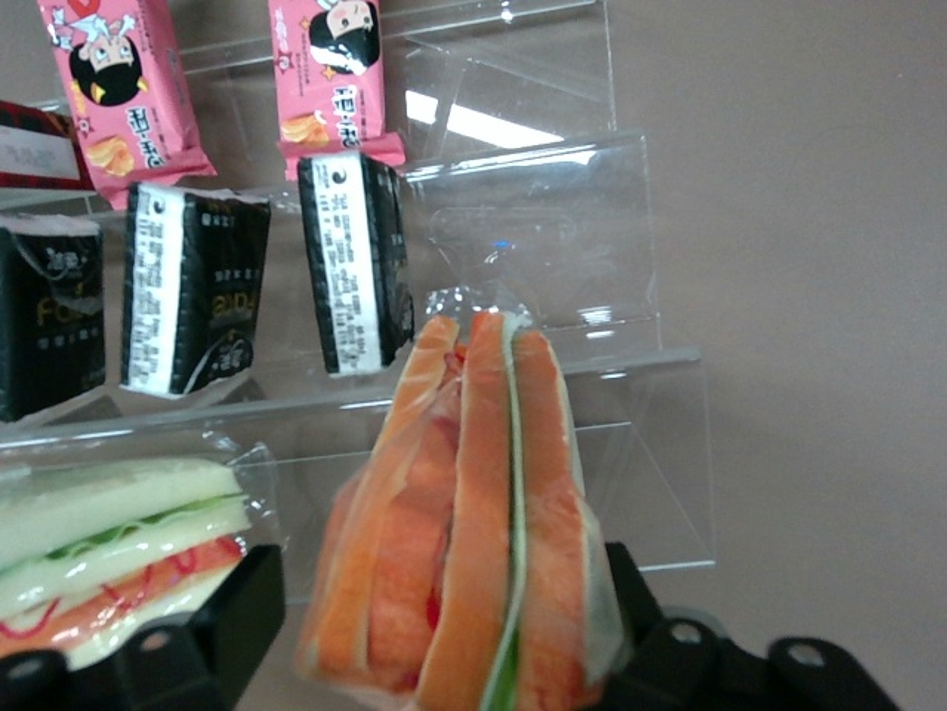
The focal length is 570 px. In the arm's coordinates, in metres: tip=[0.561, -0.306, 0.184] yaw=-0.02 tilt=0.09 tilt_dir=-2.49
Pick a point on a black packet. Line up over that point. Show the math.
Black packet: pixel (196, 243)
Going straight down, the gripper lands at: (444, 552)
Gap right in the image ~ -0.092 m
Gap up in the image ~ 0.085 m
Image right, in the arm's axes = (cos(yaw), sin(yaw)) = (cos(-0.02), sin(-0.02)) = (1.000, -0.020)
Image up, in the arm's axes = (-sin(yaw), cos(yaw)) = (0.020, 1.000)
Move = gap right * image right + gap up * image up = -0.092 * (1.000, -0.020) + 0.085 * (0.020, 1.000) = (-0.090, 0.087) m
Goal = tip + move = (0.561, -0.306) + (-0.090, 0.087) = (0.471, -0.219) m
Length of the move = sqrt((-0.090)**2 + 0.087**2) = 0.125 m
Lined up before moving (within 0.02 m)? 0.125 >= 0.02, so no
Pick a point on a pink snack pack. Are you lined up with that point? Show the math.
Pink snack pack: pixel (113, 45)
Going straight down, the gripper lands at: (444, 552)
Gap right in the image ~ -0.163 m
Gap up in the image ~ 0.176 m
Image right, in the arm's axes = (cos(yaw), sin(yaw)) = (cos(-0.02), sin(-0.02)) = (1.000, -0.020)
Image up, in the arm's axes = (-sin(yaw), cos(yaw)) = (0.020, 1.000)
Move = gap right * image right + gap up * image up = -0.163 * (1.000, -0.020) + 0.176 * (0.020, 1.000) = (-0.159, 0.179) m
Goal = tip + move = (0.561, -0.306) + (-0.159, 0.179) = (0.402, -0.127) m
Length of the move = sqrt((-0.159)**2 + 0.179**2) = 0.239 m
Lined up (within 0.02 m)? 0.239 >= 0.02, so no
